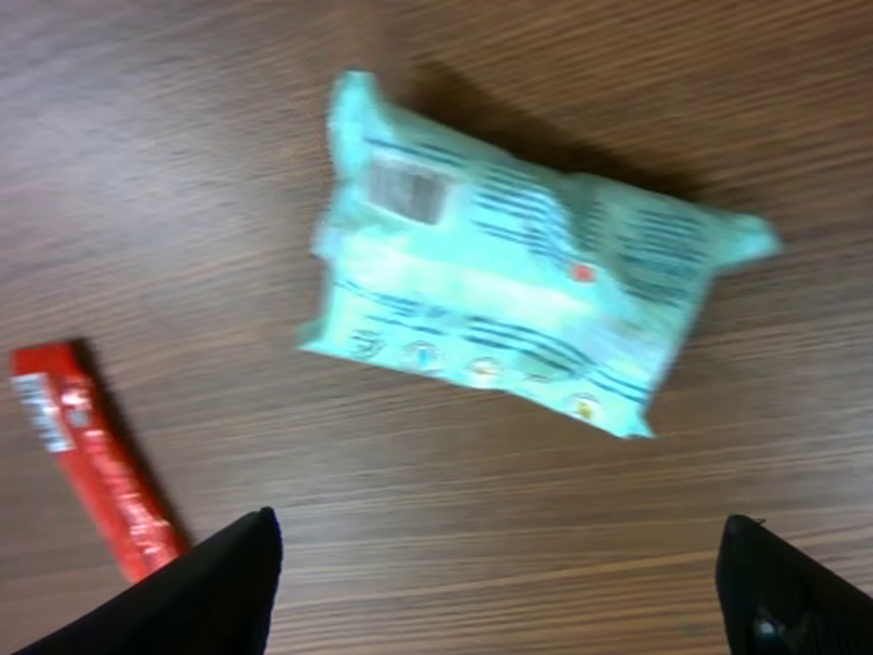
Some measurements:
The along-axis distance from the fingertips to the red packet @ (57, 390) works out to 125mm.
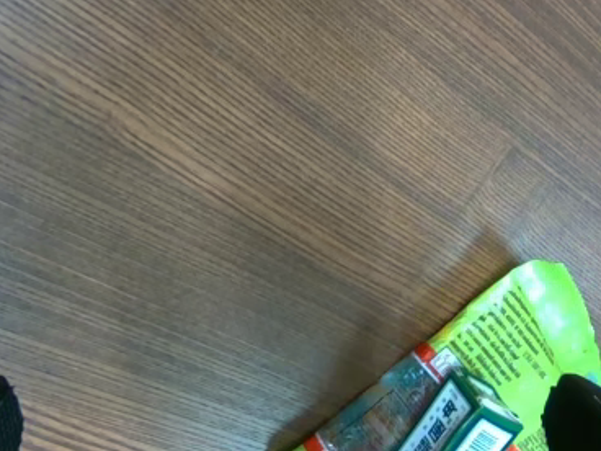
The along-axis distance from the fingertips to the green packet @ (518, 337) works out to 145mm.
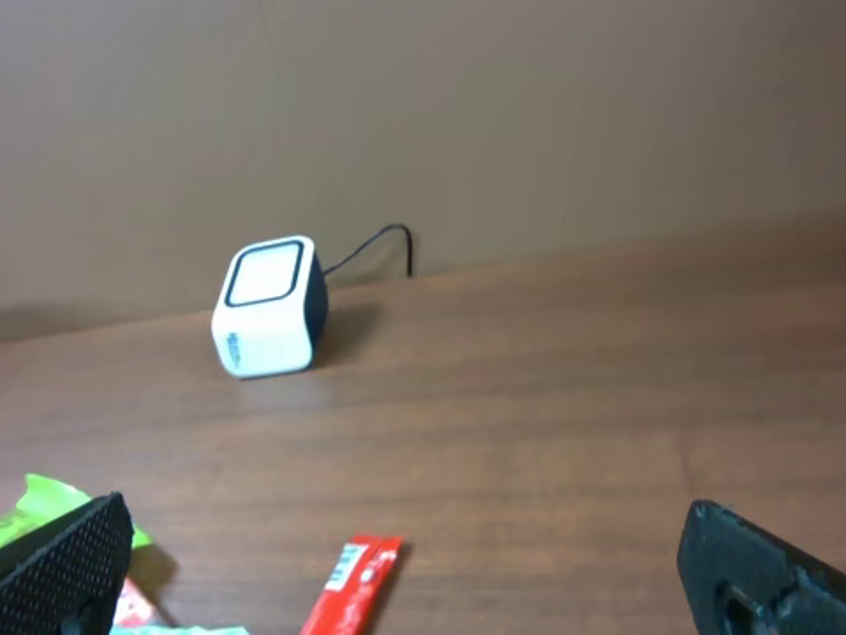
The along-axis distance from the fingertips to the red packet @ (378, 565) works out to 147mm.
